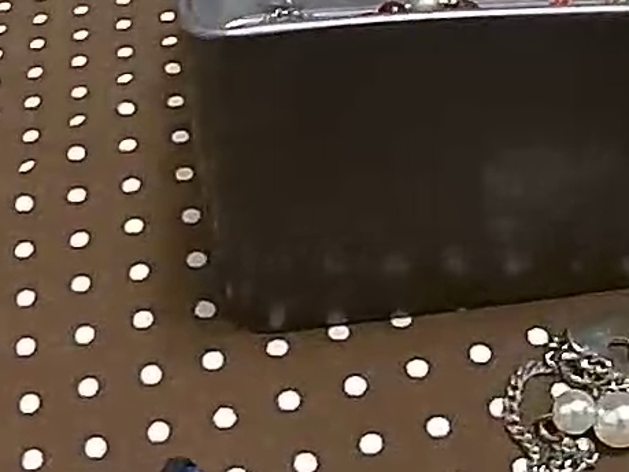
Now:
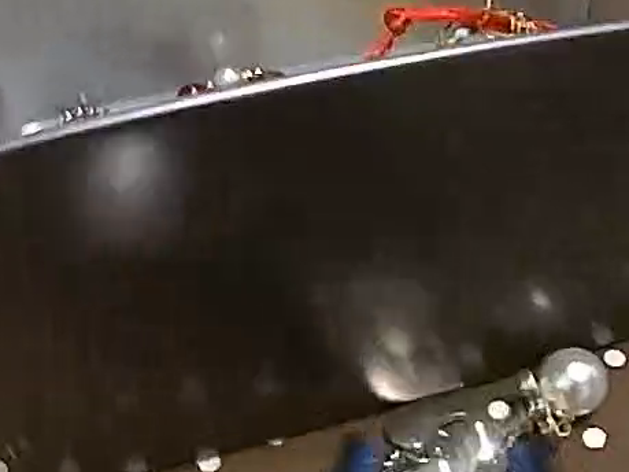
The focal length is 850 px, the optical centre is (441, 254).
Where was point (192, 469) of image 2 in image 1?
[386, 325]
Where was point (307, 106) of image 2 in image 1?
[576, 29]
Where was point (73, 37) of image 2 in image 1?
out of view
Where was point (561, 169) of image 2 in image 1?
out of view
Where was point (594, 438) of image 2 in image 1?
out of view
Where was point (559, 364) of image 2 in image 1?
out of view
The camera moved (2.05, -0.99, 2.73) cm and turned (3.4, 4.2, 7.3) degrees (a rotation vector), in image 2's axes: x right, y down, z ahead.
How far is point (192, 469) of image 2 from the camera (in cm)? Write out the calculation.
Same point in image 1: (386, 325)
Lens distortion: too large to triangulate
Depth by eye ~ 12.7 cm
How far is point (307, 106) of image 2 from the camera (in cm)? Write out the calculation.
Same point in image 1: (576, 29)
Lens distortion: too large to triangulate
Depth by eye ~ 8.7 cm
